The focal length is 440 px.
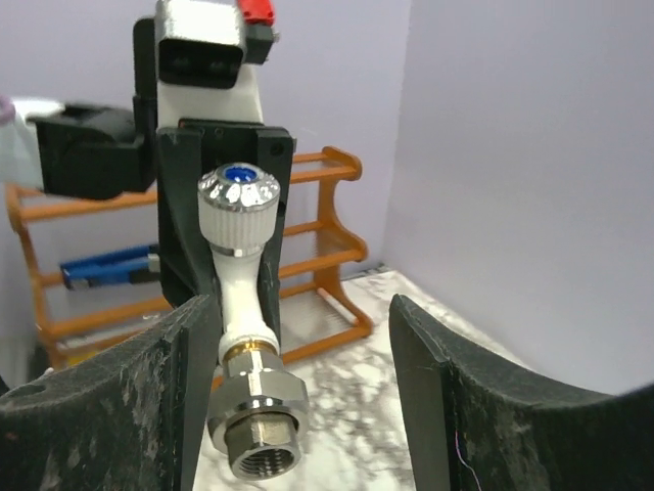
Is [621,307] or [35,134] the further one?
[621,307]

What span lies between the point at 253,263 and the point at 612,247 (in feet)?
1.932

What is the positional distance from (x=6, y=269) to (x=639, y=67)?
0.937m

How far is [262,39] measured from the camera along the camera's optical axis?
0.225 metres

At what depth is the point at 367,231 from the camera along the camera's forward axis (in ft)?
3.421

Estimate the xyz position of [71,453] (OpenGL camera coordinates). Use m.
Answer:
(-0.036, -0.029, -0.060)

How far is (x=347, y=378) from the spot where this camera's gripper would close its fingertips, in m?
0.594

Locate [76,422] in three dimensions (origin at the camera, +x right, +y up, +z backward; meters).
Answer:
(-0.036, -0.025, -0.061)

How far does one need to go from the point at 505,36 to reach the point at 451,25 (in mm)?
123

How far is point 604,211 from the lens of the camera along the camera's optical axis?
62.1cm

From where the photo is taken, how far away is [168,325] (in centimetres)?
11.1

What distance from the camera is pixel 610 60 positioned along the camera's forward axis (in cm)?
57.9

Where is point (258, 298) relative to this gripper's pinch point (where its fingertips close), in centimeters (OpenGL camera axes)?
(-2.6, -0.7, -7.3)

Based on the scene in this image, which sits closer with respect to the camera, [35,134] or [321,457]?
[35,134]

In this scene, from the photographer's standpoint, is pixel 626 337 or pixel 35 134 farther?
pixel 626 337

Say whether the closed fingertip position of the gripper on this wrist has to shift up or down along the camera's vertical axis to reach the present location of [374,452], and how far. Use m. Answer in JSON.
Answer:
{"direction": "down", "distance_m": 0.256}

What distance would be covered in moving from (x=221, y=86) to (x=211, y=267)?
0.328ft

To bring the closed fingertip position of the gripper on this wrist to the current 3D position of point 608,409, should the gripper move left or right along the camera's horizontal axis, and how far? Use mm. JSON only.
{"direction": "right", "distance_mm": 34}

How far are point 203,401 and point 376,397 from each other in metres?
0.592

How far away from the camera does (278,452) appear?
0.161 metres

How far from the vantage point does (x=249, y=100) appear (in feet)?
0.831

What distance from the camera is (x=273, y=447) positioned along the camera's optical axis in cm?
15.4

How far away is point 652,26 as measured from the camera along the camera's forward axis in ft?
1.748

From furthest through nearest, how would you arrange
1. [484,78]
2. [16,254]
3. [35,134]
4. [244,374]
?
[484,78]
[16,254]
[35,134]
[244,374]

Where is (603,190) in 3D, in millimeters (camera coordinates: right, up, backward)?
(383, 76, -618)

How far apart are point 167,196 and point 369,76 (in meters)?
0.734

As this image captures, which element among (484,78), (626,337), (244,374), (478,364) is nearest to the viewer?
(478,364)
